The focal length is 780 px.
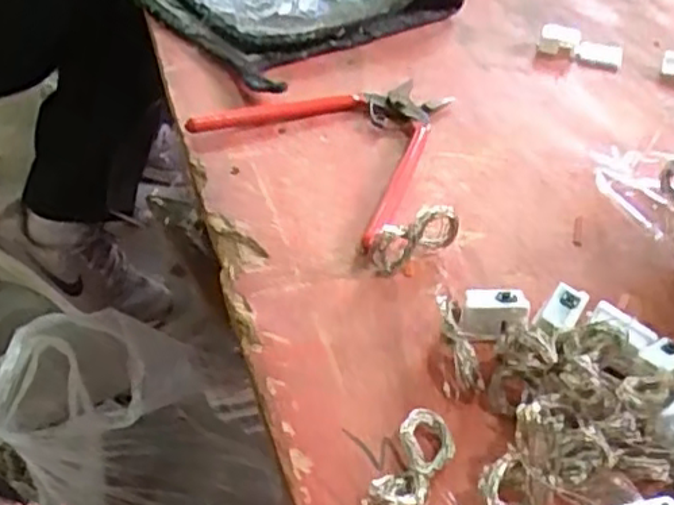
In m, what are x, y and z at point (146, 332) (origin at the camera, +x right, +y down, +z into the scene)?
(-0.168, 0.071, 0.693)

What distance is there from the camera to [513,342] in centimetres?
30.6

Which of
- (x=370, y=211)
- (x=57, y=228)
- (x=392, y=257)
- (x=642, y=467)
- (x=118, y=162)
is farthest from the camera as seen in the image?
(x=57, y=228)

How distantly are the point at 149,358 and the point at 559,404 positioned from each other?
478mm

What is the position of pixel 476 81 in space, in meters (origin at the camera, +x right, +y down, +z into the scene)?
(0.093, -0.114, 0.522)

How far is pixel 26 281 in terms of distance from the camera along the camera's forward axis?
1044 mm

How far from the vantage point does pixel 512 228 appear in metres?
0.400

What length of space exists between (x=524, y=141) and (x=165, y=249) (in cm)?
75.4

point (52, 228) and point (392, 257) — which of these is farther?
point (52, 228)

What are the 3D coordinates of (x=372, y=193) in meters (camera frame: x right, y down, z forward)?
(0.019, -0.031, 0.419)

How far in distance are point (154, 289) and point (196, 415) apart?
342 millimetres

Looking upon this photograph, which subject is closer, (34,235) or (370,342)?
(370,342)

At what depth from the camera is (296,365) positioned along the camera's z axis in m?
0.325

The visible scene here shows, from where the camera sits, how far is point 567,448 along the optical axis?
279 mm

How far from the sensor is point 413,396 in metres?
0.315

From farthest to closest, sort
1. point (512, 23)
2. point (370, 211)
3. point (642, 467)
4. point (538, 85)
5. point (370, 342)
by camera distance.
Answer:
point (512, 23), point (538, 85), point (370, 211), point (370, 342), point (642, 467)

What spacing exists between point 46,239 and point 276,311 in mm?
755

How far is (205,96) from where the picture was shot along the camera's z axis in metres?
0.469

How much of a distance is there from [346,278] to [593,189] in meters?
0.154

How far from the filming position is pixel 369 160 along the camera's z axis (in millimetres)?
446

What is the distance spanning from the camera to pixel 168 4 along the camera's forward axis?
561mm

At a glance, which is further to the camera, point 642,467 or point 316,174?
point 316,174

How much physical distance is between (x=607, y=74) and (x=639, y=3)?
115 mm
